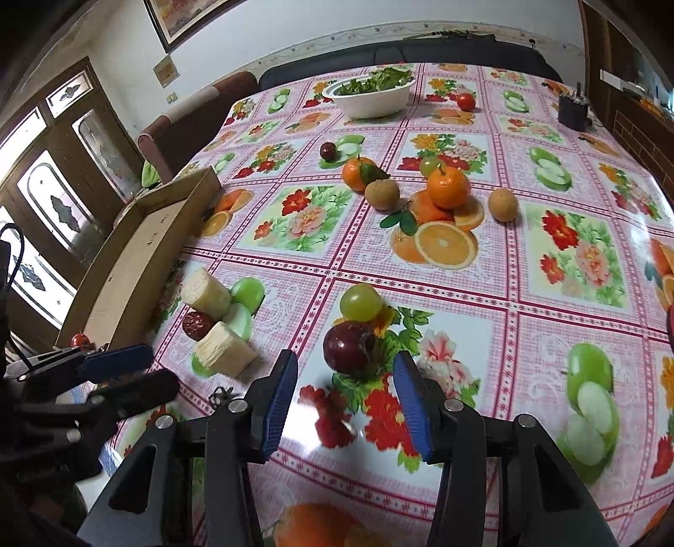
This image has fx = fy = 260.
<question>the depth at the point at <365, 369>?
1. 8.0 in
2. 5.4 in
3. 11.9 in</question>
<answer>2.</answer>
<question>Give the depth of the point at <394, 224> relative to the camera.
1. 15.6 in
2. 7.8 in</question>
<answer>2.</answer>
<question>Determine whether the point at <334, 437> is located at a distance greater than 7 in from the camera.
1. Yes
2. No</question>
<answer>2.</answer>
